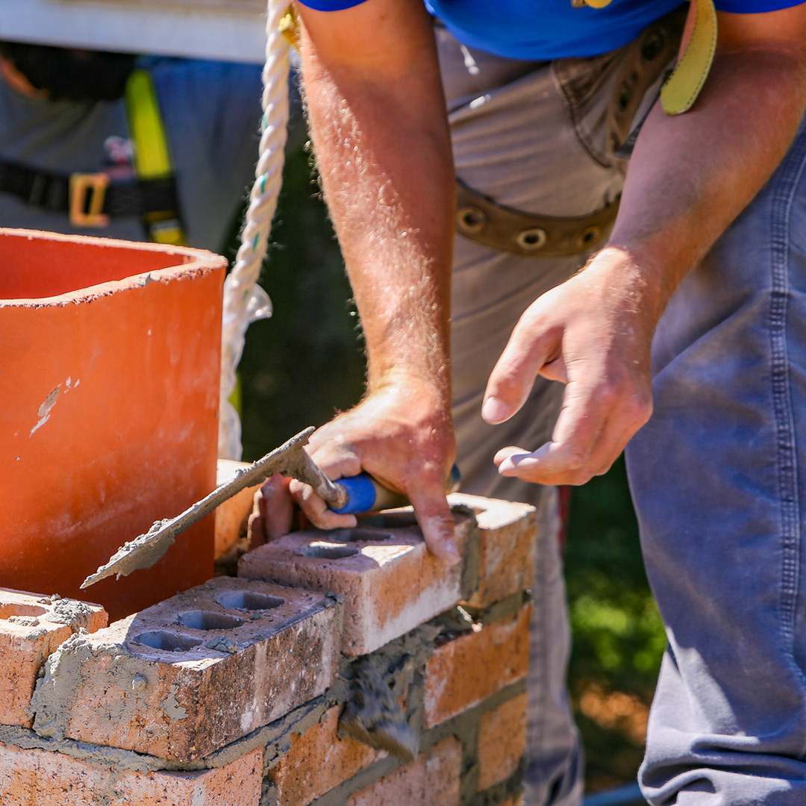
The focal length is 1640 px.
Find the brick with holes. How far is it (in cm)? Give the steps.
Position in the image: (192, 669)
Opposite edges: (37, 713), (339, 628)
Apparent size = sqrt((339 - 37)^2 + (713 - 628)^2) = 314 px
Real size ≈ 19.8 cm
Depth = focal length * real size / apparent size = 1640 * 19.8 / 314 = 103.4 cm
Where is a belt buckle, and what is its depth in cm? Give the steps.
Position in the image: (95, 199)
Opposite edges: (88, 225), (89, 173)
Apparent size = sqrt((89 - 88)^2 + (225 - 173)^2) = 52 px
Real size ≈ 7.0 cm
Depth = focal length * real size / apparent size = 1640 * 7.0 / 52 = 220.8 cm
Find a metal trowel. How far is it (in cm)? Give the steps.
Position in the image: (255, 475)
Opposite edges: (81, 584), (455, 469)
Apparent size = sqrt((455 - 81)^2 + (584 - 469)^2) = 391 px
Real size ≈ 26.8 cm
Depth = focal length * real size / apparent size = 1640 * 26.8 / 391 = 112.4 cm
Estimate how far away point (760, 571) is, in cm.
112.0
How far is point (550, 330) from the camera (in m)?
1.09
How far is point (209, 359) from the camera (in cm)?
119.3
